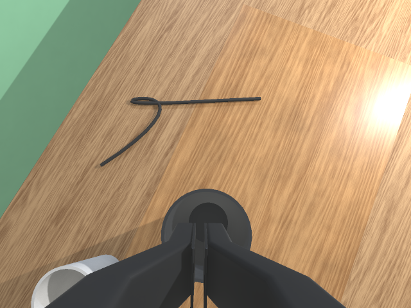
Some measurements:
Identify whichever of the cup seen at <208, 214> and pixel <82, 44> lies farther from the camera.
That would be pixel <82, 44>.
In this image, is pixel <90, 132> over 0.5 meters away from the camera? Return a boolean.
false
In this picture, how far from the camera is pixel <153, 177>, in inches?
Looks like 14.2 inches.
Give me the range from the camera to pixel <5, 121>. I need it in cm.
Around 58.0 centimeters.
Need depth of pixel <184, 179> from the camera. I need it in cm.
Close to 36.0 centimeters.
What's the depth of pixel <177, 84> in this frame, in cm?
About 38.4 centimeters from the camera.
